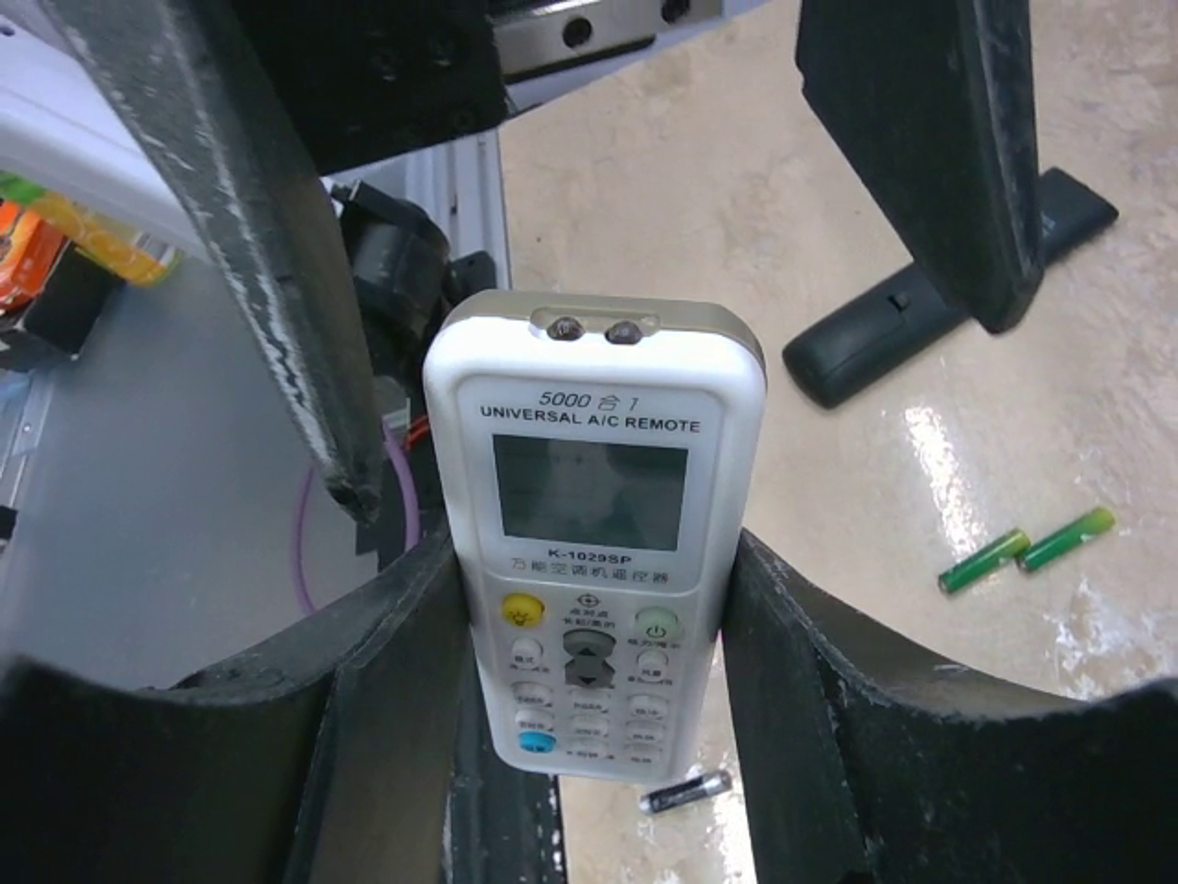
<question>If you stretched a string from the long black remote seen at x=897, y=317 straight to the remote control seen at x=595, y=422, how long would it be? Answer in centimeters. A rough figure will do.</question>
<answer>Best guess: 33 cm.</answer>
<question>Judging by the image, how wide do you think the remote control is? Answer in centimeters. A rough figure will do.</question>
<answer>It's about 5 cm across.</answer>
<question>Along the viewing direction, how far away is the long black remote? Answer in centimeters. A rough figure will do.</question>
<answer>About 39 cm from the camera.</answer>
